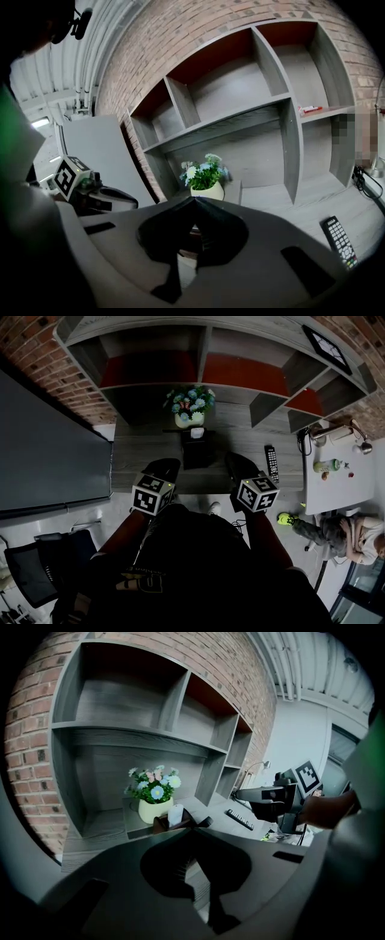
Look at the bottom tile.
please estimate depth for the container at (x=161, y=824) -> 21.6 centimeters
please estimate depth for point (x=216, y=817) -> 48.3 centimeters
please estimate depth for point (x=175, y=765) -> 44.0 centimeters
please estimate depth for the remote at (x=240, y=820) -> 47.0 centimeters
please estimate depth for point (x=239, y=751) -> 61.1 centimeters
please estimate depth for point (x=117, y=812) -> 33.0 centimeters
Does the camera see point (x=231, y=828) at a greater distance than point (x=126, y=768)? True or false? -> True
